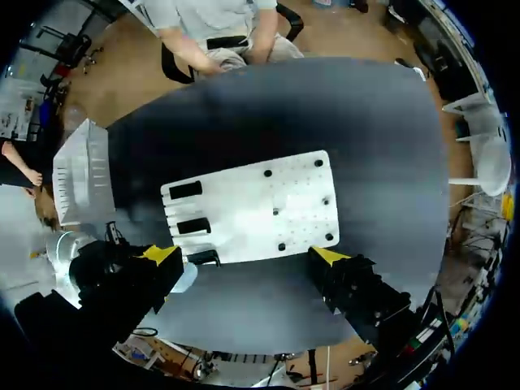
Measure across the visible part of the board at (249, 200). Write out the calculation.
Actual span ≈ 15.8 cm
Opposite edges: (243, 165), (261, 259)
Span in pixels = √((261 - 243)² + (259 - 165)²) = 96 px
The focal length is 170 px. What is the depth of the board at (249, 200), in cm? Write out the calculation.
Depth = focal length × actual span / span in pixels = 170 × 15.8 / 96 = 28.0 cm
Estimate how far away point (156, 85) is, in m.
1.046
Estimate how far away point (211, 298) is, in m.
0.303
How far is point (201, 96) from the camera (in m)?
0.275
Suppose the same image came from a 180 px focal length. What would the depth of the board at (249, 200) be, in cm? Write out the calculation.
Depth = focal length × actual span / span in pixels = 180 × 15.8 / 96 = 29.6 cm
